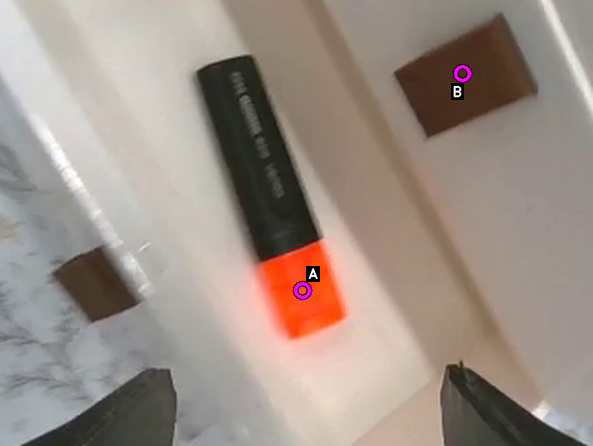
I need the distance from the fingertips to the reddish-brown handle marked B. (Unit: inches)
3.4
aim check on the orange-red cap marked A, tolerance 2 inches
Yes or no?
No
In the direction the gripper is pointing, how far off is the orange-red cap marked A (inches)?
3.6
